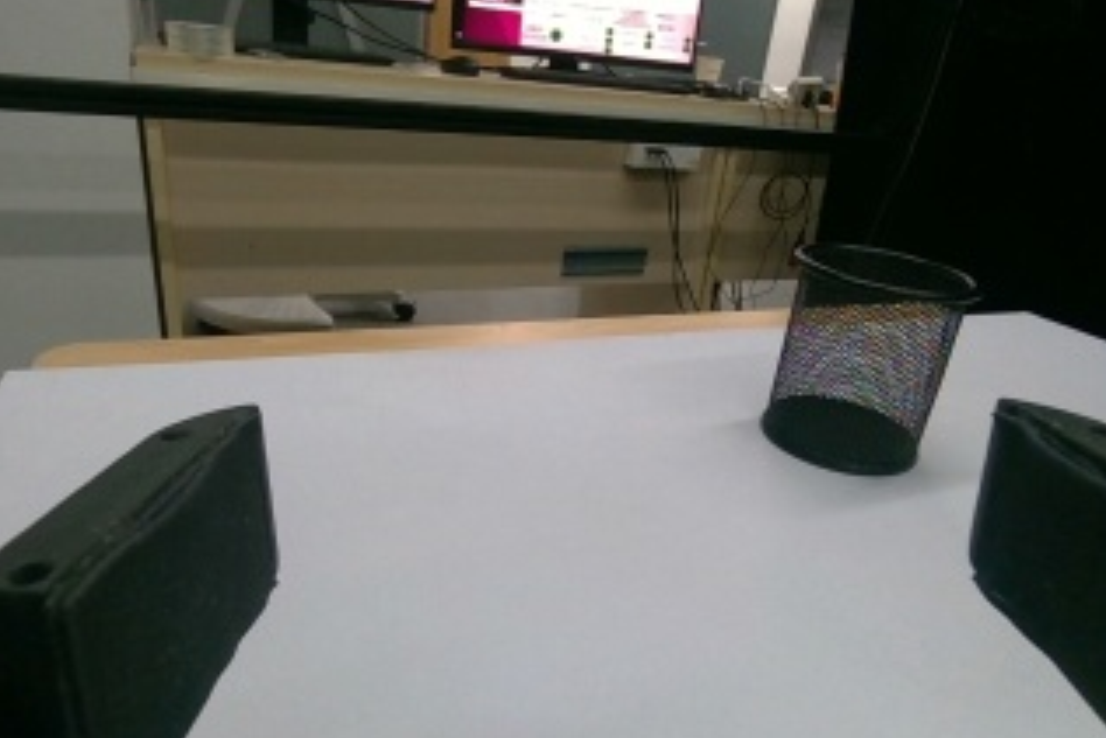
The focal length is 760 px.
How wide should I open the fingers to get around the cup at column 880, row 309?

0.076 m

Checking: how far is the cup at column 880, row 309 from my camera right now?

0.349 m

